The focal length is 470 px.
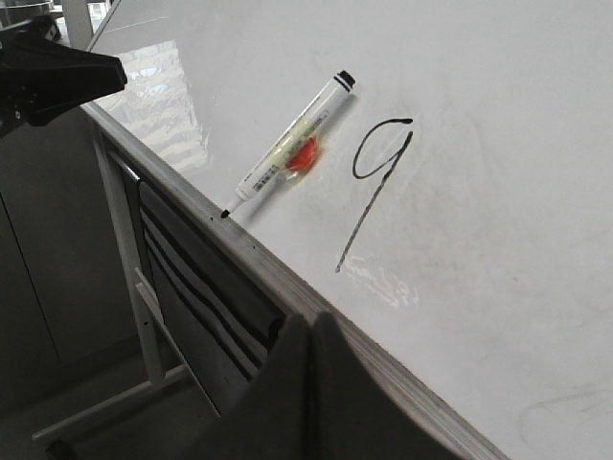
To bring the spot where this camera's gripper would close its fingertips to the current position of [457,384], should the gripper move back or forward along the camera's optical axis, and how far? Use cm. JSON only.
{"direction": "forward", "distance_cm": 11.2}

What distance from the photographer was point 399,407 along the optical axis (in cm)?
7.2

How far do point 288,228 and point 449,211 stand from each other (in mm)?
119

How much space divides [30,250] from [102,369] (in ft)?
1.425

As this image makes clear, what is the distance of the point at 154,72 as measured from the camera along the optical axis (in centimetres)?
57.5

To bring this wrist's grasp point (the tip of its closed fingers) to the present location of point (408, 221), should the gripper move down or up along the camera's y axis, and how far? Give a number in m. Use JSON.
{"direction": "up", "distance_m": 0.031}

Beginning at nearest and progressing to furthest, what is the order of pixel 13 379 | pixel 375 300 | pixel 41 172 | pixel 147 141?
pixel 375 300
pixel 147 141
pixel 41 172
pixel 13 379

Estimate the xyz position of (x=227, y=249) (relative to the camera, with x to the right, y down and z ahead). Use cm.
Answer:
(-6.5, 2.3, 36.9)

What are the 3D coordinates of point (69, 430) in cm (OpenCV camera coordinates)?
(-61.9, 54.2, 121.6)

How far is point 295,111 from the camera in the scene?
37.7 centimetres

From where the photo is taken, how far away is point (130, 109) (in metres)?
0.579

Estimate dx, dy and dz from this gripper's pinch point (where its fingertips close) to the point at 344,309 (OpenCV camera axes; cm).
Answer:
(2.0, 2.2, 16.6)

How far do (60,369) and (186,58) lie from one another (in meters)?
1.057

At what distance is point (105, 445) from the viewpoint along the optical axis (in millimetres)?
1234

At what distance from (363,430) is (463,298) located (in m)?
0.191

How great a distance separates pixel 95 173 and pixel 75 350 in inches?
19.98

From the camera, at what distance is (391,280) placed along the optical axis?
0.891ft

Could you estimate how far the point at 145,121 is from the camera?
21.45 inches

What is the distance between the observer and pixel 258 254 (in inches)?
13.59

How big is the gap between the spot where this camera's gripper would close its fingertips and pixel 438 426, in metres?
0.136

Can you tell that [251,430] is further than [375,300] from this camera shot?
No

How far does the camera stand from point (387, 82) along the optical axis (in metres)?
0.328

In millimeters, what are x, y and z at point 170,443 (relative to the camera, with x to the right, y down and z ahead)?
(-364, 582, 1235)

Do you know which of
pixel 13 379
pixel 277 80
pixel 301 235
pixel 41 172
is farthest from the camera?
pixel 13 379

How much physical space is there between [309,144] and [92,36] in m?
0.618

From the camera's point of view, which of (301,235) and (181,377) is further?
(181,377)

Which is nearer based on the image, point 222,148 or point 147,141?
point 222,148
